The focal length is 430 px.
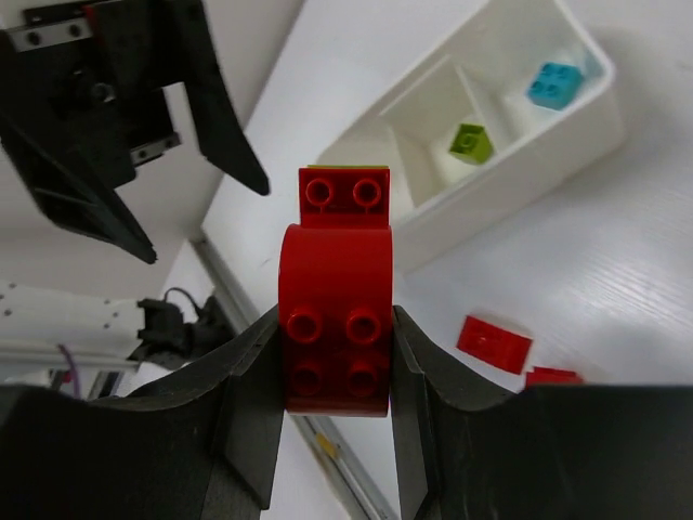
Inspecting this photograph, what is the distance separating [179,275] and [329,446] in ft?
1.760

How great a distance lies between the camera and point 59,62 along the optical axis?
8.91 inches

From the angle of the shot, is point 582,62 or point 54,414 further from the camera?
point 582,62

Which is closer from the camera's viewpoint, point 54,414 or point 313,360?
point 54,414

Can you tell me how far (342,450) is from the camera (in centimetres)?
46.6

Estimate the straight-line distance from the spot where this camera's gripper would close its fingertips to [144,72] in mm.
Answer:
204

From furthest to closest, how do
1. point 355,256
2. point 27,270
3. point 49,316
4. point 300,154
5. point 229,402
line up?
1. point 27,270
2. point 300,154
3. point 49,316
4. point 355,256
5. point 229,402

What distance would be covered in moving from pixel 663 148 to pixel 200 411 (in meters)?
0.368

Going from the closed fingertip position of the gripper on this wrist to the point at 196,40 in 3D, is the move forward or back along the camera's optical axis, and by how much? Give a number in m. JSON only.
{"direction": "forward", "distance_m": 0.099}

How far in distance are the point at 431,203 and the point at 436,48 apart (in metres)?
0.145

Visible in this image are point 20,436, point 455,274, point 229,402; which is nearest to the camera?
point 20,436

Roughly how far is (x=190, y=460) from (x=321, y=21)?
0.769 meters

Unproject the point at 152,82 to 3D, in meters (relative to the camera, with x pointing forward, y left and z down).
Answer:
(0.257, 0.125, -0.106)

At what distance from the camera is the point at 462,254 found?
1.358 ft

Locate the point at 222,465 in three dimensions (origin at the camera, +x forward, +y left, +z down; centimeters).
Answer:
(7.2, 2.3, 3.6)

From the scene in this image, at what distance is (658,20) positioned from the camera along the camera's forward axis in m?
0.334

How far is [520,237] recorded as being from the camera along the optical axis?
0.375 meters

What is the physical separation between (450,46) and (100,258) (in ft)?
2.416

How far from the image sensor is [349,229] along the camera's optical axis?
0.133m

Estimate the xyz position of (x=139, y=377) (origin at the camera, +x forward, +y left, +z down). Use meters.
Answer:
(0.891, 0.459, 0.255)

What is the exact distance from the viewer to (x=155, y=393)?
7.1 centimetres

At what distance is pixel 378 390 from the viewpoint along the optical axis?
0.127 metres

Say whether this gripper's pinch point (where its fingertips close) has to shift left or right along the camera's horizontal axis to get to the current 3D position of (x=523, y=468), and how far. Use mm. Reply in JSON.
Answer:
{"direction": "right", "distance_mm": 20}

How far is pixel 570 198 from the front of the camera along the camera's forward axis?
0.352m

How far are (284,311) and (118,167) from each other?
205mm

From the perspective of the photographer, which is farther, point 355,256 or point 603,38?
point 603,38

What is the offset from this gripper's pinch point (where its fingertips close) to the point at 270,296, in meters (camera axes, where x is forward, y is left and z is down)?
(0.481, 0.121, 0.039)
